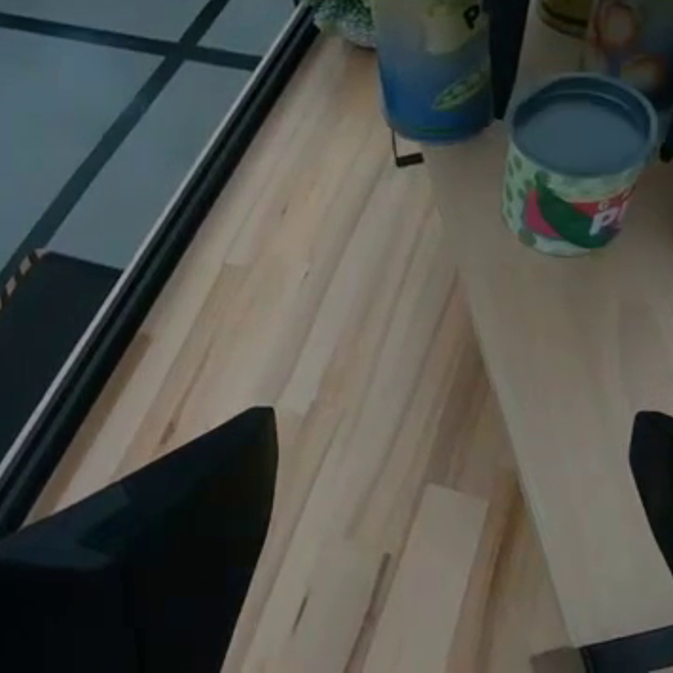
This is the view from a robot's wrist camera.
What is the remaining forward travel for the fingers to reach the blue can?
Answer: 0.214 metres
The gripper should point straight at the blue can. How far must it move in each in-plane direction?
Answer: 0.002 metres left, 0.096 metres up
